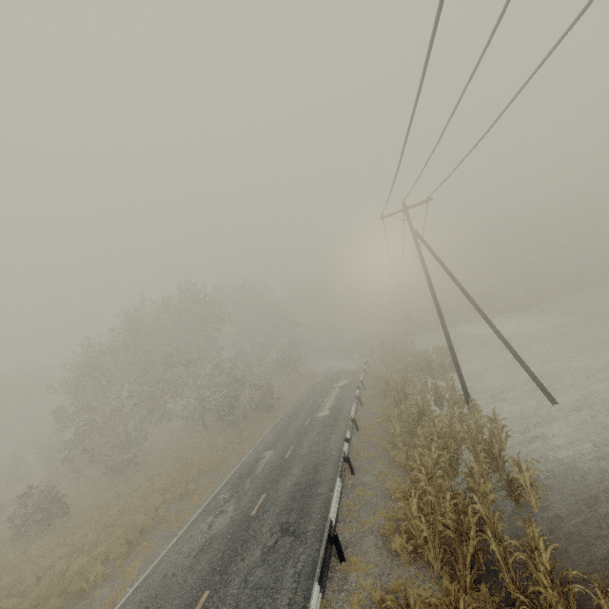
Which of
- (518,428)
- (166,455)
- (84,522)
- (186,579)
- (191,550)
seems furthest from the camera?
(166,455)

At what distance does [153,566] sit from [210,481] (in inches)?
270

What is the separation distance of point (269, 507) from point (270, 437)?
979 centimetres

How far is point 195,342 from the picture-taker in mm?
34531

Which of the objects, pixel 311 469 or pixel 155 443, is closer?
pixel 311 469

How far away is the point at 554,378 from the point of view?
18.9m

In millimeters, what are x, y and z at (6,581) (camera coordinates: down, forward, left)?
(12639, 13875, 13593)

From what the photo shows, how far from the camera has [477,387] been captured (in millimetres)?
21281

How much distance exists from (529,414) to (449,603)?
1147cm

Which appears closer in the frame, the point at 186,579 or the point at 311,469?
the point at 186,579

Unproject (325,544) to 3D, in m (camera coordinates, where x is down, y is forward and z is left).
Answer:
(7.23, 9.16, -0.64)

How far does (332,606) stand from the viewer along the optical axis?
8.02 m

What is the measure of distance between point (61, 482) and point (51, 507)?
8.82 m

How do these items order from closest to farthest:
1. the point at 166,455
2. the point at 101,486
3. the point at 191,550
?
1. the point at 191,550
2. the point at 101,486
3. the point at 166,455

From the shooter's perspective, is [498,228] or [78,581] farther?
[498,228]

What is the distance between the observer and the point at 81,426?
25812mm

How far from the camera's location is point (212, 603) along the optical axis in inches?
356

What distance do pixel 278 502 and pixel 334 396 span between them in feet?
51.9

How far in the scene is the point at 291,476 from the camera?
1548cm
